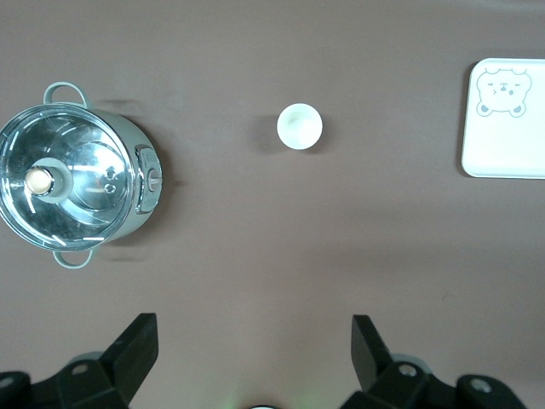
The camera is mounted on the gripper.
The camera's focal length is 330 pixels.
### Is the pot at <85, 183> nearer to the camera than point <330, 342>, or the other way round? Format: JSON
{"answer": "pot at <85, 183>"}

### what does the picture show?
A view down onto a plain greyish surface holding an electric-looking pot, a small white round item and a flat white rectangular item, with black robot parts at the bottom.

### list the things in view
A pot with a clear lid, a small round white object, a white board or tray with a bear drawing, and two black gripper parts at the bottom edge.

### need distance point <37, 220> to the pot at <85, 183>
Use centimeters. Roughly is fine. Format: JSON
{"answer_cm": 10}

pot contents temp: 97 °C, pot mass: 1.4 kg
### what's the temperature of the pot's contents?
The pot's contents are at 97 °C.

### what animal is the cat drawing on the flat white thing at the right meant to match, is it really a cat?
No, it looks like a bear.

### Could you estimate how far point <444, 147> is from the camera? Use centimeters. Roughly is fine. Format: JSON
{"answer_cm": 64}

